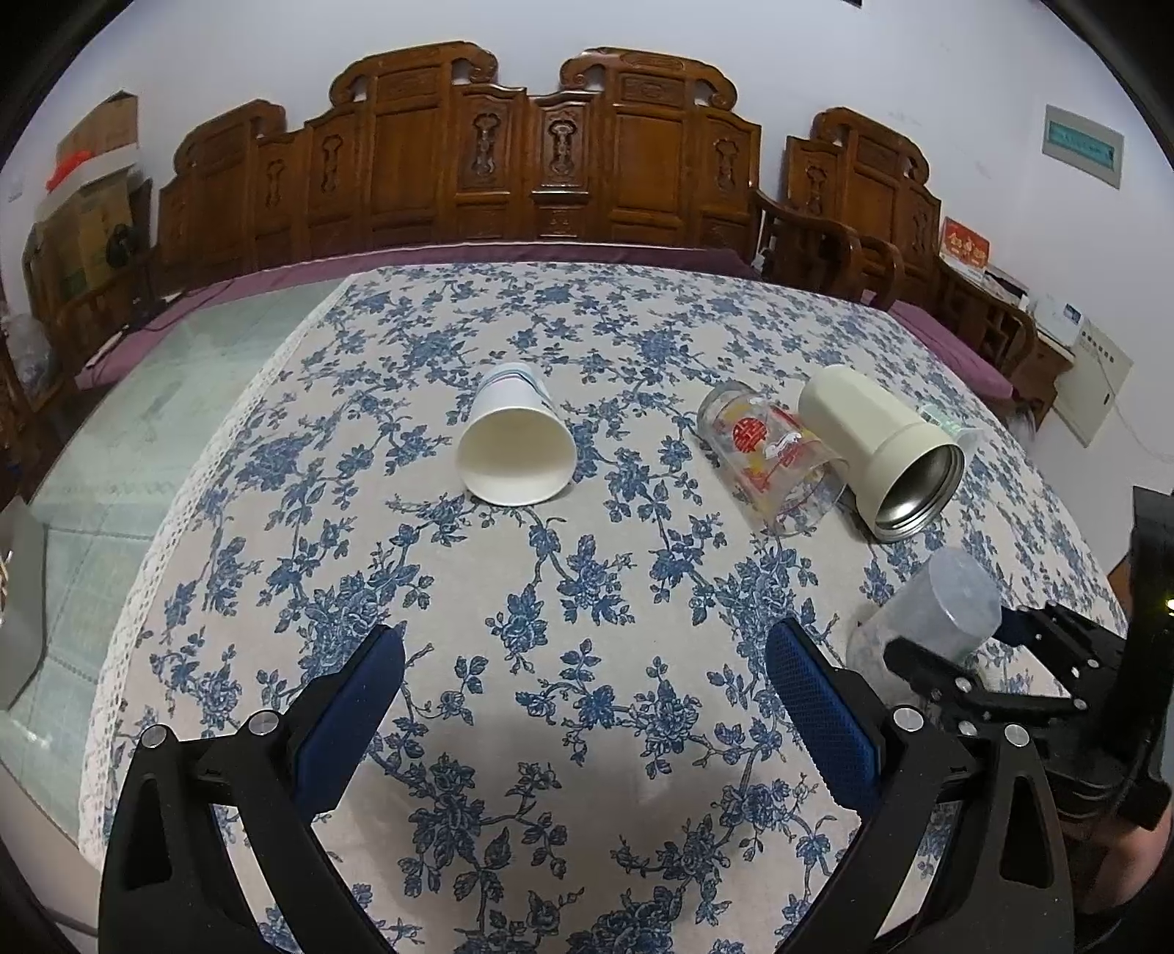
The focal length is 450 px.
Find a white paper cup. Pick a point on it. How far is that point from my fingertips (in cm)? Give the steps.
Where the fingertips would meet: pixel (586, 616), depth ≈ 13.1 cm
White paper cup: pixel (515, 452), depth ≈ 26.0 cm
Forward = object depth - fingertip depth = 26.0 - 13.1 = 12.9 cm
Right of the fingertips ≈ -4.1 cm
Down from the fingertips ≈ -6.2 cm
Total distance = √(forward² + right² + down²) = √(12.9² + (-4.1)² + (-6.2)²) = 14.9 cm
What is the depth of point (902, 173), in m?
0.976
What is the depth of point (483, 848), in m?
0.145
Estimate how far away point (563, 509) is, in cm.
28.2
